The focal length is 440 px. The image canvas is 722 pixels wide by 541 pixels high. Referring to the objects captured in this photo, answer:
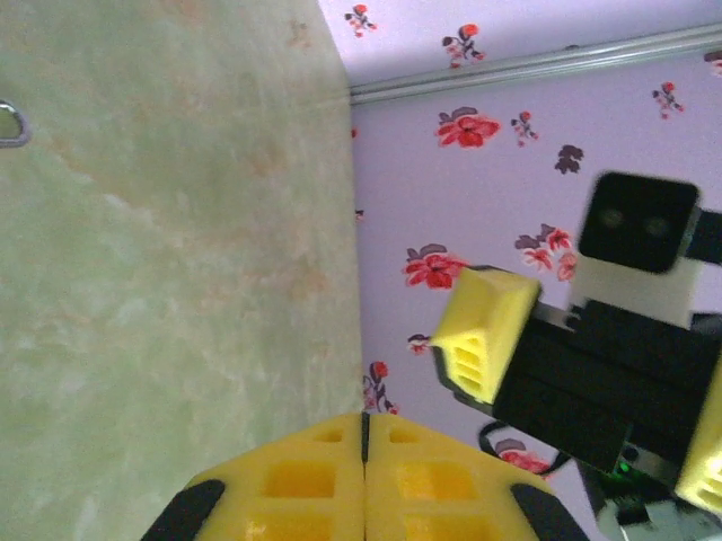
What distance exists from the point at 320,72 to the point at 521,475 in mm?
674

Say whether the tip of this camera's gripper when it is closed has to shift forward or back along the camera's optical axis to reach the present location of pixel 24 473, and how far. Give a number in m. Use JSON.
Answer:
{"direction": "forward", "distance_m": 0.068}

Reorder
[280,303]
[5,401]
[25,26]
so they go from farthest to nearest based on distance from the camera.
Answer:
[280,303] → [25,26] → [5,401]

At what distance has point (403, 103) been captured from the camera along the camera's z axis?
0.874 metres

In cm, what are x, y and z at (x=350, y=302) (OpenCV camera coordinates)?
(-1.7, 5.1, 70.2)

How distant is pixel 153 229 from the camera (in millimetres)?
249

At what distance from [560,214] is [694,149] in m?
0.249

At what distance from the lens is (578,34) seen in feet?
2.504

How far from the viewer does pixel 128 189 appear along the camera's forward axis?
23.0 cm

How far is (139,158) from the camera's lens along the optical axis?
0.241 metres

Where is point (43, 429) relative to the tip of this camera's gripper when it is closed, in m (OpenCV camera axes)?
(-0.126, 0.033, 0.077)

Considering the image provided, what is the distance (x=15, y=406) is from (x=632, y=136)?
0.913 meters

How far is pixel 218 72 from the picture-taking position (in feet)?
1.110

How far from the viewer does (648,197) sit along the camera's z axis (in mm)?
191

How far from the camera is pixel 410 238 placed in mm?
828

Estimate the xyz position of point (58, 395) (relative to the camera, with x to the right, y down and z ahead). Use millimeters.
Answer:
(-124, 51, 179)

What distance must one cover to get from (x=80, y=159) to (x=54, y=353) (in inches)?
3.45

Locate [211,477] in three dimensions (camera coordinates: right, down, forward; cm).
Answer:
(-2.2, 3.0, 6.4)

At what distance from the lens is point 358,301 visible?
75.8 centimetres

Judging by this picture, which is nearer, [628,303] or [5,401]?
[5,401]

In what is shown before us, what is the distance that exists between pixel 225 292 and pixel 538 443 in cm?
61.3

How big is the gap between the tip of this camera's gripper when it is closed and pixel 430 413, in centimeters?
71.7

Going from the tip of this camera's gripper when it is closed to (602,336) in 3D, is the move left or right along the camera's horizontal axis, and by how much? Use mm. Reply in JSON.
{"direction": "right", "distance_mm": 92}

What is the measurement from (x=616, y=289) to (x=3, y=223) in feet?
0.841

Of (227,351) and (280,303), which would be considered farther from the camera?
(280,303)

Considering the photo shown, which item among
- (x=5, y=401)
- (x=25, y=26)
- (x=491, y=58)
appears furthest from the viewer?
(x=491, y=58)

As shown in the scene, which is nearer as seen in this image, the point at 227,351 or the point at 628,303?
the point at 628,303
